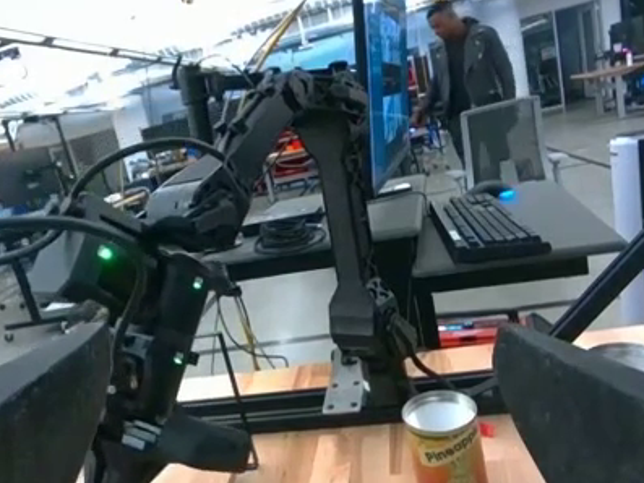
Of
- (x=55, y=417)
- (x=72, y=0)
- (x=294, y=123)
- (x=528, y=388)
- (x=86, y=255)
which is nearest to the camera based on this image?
(x=55, y=417)

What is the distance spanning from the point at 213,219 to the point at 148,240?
0.170 ft

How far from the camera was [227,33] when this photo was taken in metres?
4.49

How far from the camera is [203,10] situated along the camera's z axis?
443.3 centimetres

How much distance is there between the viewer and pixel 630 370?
3.46 inches

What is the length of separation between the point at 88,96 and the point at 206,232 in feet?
16.35

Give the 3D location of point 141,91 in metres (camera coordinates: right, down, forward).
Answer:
(-1.683, -1.400, 4.758)

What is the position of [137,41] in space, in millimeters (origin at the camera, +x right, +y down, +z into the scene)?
(-1612, -1744, 4435)

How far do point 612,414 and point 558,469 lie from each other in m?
0.02

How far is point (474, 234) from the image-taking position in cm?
103.7

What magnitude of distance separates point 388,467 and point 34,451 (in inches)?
22.32

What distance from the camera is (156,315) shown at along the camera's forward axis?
37.2 centimetres

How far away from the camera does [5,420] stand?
2.54 inches

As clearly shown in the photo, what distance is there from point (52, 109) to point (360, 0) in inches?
184.95

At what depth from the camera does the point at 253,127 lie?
47.1 cm

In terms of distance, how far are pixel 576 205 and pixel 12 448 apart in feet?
4.19

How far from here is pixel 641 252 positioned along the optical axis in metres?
0.58

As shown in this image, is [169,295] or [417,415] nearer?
[169,295]

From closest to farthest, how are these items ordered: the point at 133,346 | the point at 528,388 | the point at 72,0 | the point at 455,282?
the point at 528,388 < the point at 133,346 < the point at 455,282 < the point at 72,0

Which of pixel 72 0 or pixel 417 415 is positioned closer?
pixel 417 415

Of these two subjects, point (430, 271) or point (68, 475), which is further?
point (430, 271)

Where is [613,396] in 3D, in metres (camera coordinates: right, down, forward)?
(0.042, 0.023, 0.081)

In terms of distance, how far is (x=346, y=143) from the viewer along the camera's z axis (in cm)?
57.9
